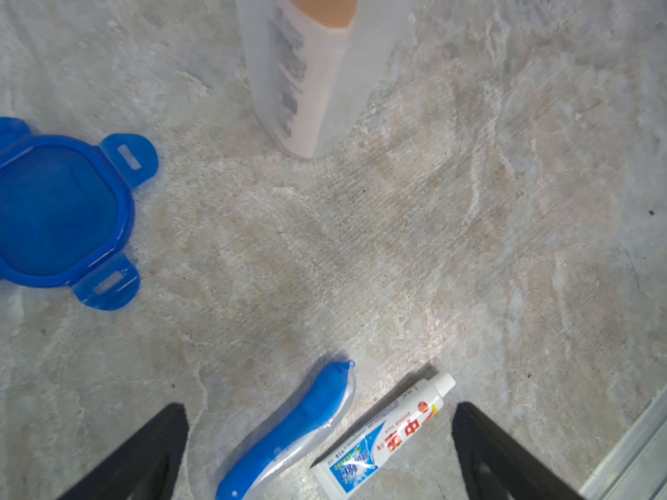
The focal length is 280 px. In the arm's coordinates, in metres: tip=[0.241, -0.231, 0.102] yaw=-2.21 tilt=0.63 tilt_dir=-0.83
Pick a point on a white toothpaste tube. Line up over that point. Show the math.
White toothpaste tube: pixel (365, 452)
Where the gripper would land: (304, 358)
Offset right in the picture ≈ 0.038 m
Offset up in the picture ≈ -0.051 m
Picture right, in the arm's axes = (cos(yaw), sin(yaw)) = (cos(-2.21), sin(-2.21)) = (-0.597, -0.803)
Picture up, in the arm's axes = (-sin(yaw), cos(yaw)) = (0.803, -0.597)
Move = offset right * picture right + offset up * picture up = 0.038 * (-0.597, -0.803) + (-0.051) * (0.803, -0.597) = (-0.064, 0.000) m
Goal = tip + move = (0.241, -0.231) + (-0.064, 0.000) = (0.177, -0.231) m
Distance to move = sqrt((-0.064)^2 + 0.000^2) = 0.064 m
Lined up before the move (within 0.02 m)? 0.064 >= 0.02, so no
